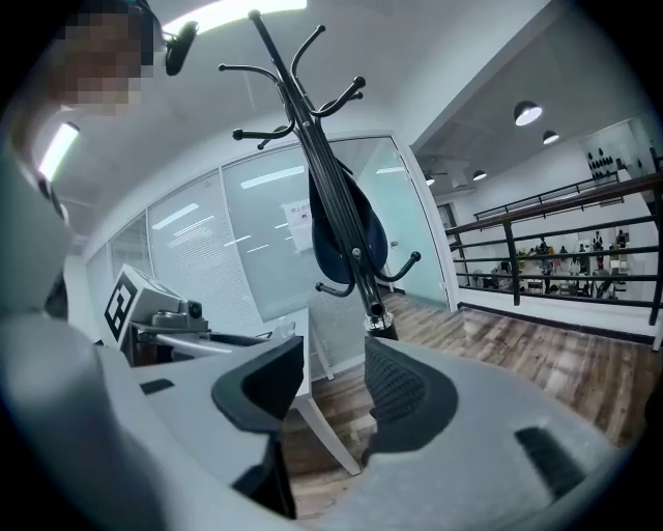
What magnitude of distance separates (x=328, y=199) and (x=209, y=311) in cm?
163.9

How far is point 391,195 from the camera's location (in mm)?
2001

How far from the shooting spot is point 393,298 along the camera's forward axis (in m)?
2.73

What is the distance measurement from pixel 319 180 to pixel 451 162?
17.047ft

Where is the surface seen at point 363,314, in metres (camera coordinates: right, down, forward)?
(0.271, 0.520, 1.423)

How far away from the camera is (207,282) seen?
4.018ft

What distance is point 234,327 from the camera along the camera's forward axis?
124.7 cm

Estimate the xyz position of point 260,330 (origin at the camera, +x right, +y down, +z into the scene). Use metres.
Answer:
(-0.570, 0.540, 1.074)

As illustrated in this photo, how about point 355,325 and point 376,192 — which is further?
point 376,192

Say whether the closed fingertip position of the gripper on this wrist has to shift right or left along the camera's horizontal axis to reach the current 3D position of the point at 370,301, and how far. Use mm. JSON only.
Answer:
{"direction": "right", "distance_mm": 64}

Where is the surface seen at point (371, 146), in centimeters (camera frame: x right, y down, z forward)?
(45.8, -141.3, 166.3)

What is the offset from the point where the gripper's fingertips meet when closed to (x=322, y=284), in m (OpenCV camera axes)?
(-0.020, 0.003, 0.247)

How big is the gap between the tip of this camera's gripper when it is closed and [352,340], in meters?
1.50

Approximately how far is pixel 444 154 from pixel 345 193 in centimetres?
460.2

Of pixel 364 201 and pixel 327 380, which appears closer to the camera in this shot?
pixel 364 201

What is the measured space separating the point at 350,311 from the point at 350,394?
0.72 metres

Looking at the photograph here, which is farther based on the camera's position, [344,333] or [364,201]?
[344,333]

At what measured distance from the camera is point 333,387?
116.3cm

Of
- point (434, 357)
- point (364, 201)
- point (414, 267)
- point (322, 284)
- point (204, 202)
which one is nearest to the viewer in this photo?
point (434, 357)

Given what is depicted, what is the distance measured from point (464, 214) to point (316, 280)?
5352 mm

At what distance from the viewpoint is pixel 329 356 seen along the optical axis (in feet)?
4.53

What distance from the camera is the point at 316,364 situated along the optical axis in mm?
1312

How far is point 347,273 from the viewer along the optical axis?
281 mm

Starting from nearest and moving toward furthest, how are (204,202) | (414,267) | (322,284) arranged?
1. (322,284)
2. (204,202)
3. (414,267)

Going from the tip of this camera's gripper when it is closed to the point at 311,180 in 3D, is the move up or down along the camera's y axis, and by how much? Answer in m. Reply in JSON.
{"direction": "up", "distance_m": 0.224}

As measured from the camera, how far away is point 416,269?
2.09 meters

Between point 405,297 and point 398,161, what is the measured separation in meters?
2.15
